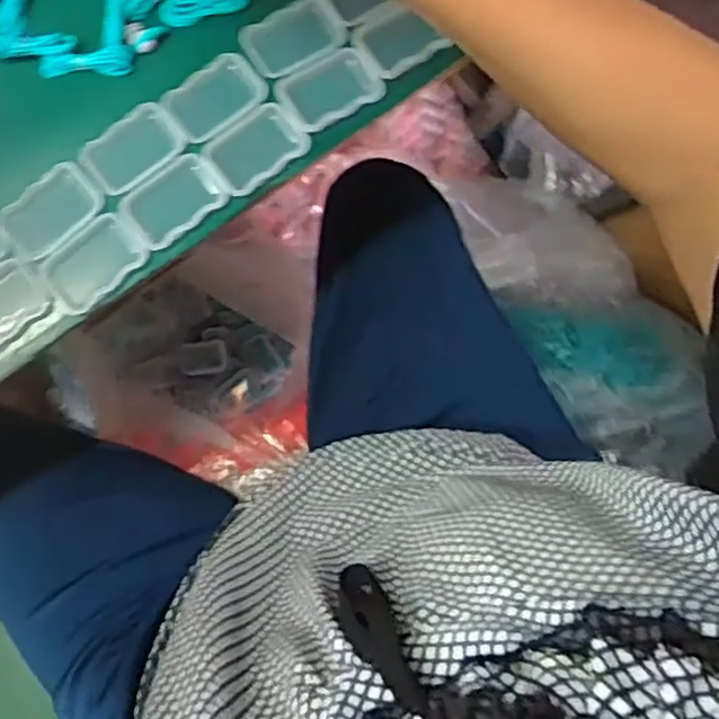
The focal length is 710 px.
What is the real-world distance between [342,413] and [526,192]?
0.66 meters

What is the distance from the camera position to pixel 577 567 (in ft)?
1.09

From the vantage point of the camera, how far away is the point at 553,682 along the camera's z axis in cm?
27.0

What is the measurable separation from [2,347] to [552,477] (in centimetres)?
29.7

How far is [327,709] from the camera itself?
308 millimetres

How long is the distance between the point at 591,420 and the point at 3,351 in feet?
2.73

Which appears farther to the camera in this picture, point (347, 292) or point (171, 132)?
point (347, 292)

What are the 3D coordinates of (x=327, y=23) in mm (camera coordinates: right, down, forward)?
(-18, -205, 413)

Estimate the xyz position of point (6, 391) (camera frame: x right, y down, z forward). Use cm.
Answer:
(-50.9, 5.0, 98.0)

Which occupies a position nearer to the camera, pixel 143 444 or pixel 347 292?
pixel 347 292

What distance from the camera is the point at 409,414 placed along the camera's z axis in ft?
1.92

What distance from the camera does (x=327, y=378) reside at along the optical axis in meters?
0.62

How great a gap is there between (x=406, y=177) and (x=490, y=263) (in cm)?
41.6

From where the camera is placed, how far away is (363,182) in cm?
66.1

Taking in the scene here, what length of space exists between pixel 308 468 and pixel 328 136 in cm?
22.1

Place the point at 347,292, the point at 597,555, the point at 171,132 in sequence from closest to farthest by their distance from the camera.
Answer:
the point at 597,555 → the point at 171,132 → the point at 347,292

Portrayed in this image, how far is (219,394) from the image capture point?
86.8 centimetres

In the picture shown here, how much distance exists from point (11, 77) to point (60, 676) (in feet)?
1.36

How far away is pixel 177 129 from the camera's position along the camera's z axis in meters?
0.38

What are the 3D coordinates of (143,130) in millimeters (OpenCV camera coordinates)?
(-122, -131, 379)

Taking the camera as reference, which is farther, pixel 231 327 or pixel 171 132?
pixel 231 327

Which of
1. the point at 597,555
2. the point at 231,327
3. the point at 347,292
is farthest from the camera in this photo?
the point at 231,327

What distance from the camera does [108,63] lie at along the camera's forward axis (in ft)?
1.23
